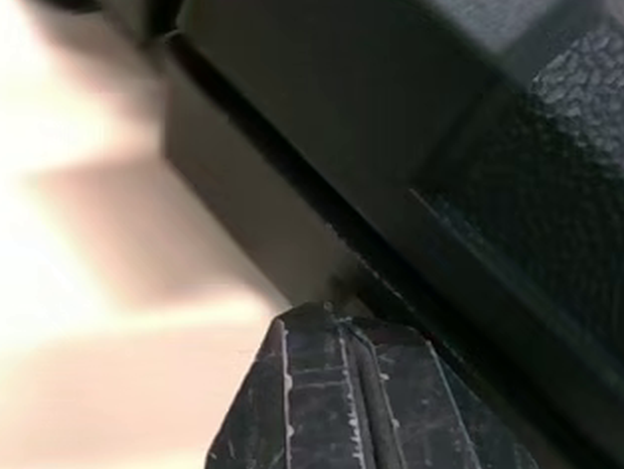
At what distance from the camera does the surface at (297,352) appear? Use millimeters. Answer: About 77 mm
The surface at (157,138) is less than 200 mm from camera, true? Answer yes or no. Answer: Yes
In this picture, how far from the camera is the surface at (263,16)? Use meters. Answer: About 0.088 m
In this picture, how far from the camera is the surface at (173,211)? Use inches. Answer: About 5.0 in
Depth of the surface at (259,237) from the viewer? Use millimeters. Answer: About 119 mm
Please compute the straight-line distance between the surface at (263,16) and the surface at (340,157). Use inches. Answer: About 0.7 in
